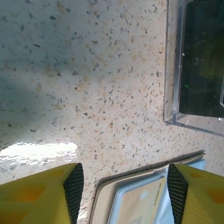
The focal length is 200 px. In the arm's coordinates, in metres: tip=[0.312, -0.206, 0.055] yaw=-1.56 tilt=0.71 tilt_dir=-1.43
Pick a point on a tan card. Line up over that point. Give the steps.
Tan card: pixel (144, 199)
Where the gripper would land: (80, 134)
Error right in the image: about 0.055 m
Error up in the image: about -0.090 m
Image right, in the arm's axes = (cos(yaw), sin(yaw)) = (cos(-1.56), sin(-1.56)) = (0.011, -1.000)
Image up, in the arm's axes = (-sin(yaw), cos(yaw)) = (1.000, 0.011)
Move = error right * image right + error up * image up = 0.055 * (0.011, -1.000) + (-0.090) * (1.000, 0.011) = (-0.089, -0.056) m
Goal = tip + move = (0.312, -0.206) + (-0.089, -0.056) = (0.223, -0.262) m
Length of the move = sqrt((-0.089)^2 + (-0.056)^2) = 0.105 m
Lined up to begin with (within 0.02 m)? 0.105 >= 0.02, so no
